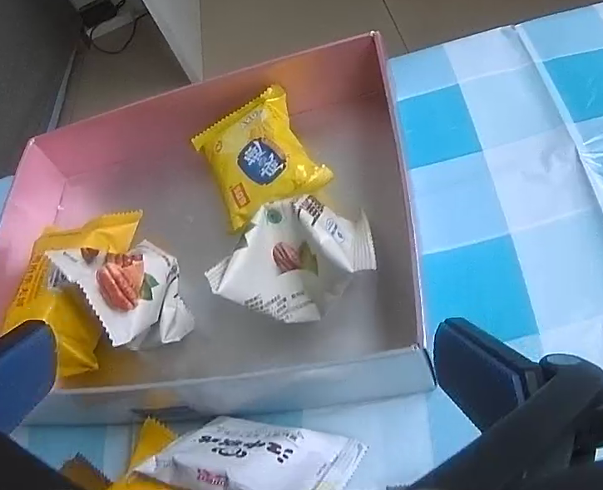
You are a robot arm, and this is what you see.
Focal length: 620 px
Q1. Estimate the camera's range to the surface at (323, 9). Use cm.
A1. 100.9 cm

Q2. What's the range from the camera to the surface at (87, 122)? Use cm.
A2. 39.7 cm

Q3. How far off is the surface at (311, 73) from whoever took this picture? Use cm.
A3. 36.7 cm

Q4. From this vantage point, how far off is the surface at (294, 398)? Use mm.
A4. 267 mm

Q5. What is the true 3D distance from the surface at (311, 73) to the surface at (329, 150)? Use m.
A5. 0.049 m

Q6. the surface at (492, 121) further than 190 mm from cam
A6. Yes

